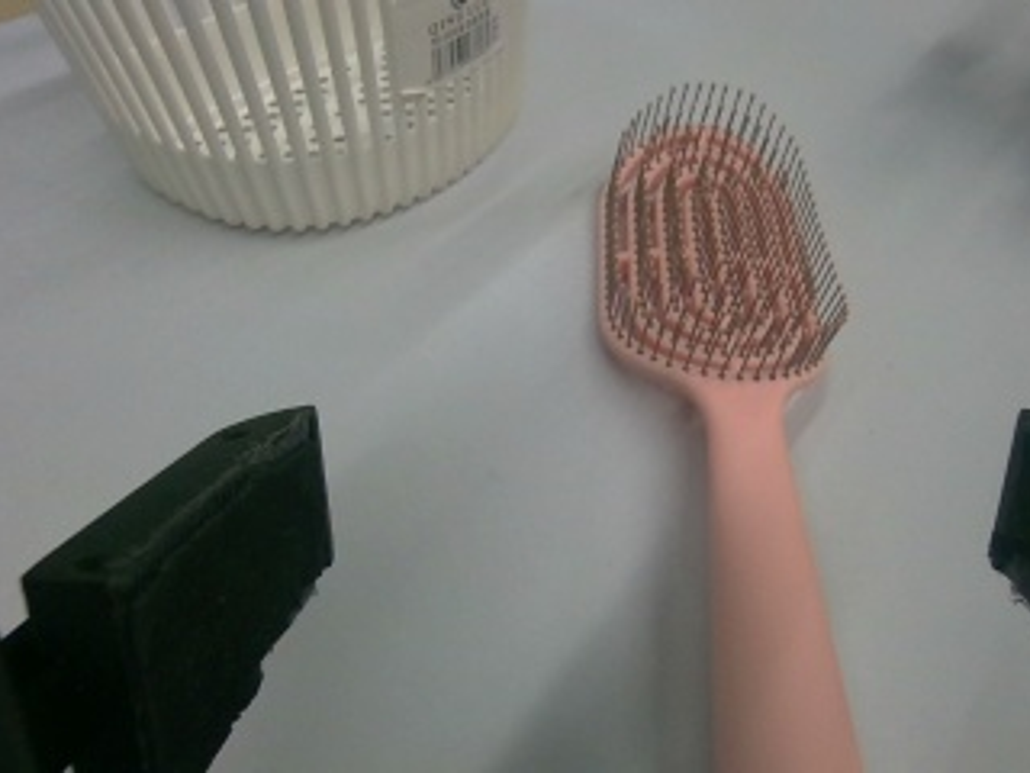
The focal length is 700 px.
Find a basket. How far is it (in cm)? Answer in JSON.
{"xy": [297, 111], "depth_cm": 19.5}
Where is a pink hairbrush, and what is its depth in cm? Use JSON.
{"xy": [719, 288], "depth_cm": 22.0}
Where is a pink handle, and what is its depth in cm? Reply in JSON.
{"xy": [780, 710], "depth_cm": 13.3}
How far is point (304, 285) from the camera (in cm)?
22.1
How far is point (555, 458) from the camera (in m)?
0.19
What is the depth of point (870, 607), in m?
0.18
